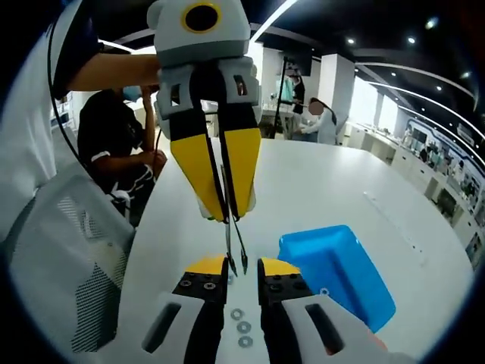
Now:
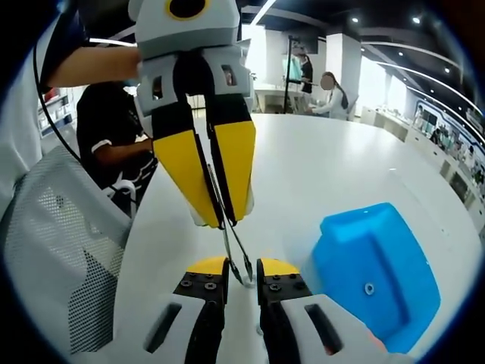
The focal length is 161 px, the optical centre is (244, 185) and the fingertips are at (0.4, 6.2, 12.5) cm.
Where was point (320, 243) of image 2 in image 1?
[279, 256]
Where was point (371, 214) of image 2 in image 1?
[328, 234]
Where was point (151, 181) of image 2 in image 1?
[155, 186]
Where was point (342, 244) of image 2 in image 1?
[300, 258]
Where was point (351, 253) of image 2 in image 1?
[308, 265]
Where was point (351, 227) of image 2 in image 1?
[308, 244]
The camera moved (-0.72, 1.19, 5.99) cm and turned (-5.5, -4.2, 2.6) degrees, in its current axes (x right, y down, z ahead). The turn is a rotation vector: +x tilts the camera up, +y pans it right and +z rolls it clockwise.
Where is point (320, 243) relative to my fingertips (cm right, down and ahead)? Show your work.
In image 1: (279, 256)
Lens distortion: too large to triangulate
Estimated depth ~ 13.6 cm
Right of the camera ~ 7.4 cm
Down from the camera ~ 5.6 cm
Offset = (right, down, depth) - fingertips = (7.4, 5.6, 13.6) - (0.4, 6.2, 12.5) = (7.0, -0.6, 1.1) cm
Is that point where the fingertips would close? no
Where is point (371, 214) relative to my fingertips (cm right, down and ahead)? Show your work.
In image 1: (328, 234)
Lens distortion: too large to triangulate
Estimated depth ~ 13.9 cm
Right of the camera ~ 14.6 cm
Down from the camera ~ 3.3 cm
Offset = (right, down, depth) - fingertips = (14.6, 3.3, 13.9) - (0.4, 6.2, 12.5) = (14.2, -2.9, 1.4) cm
Is that point where the fingertips would close? no
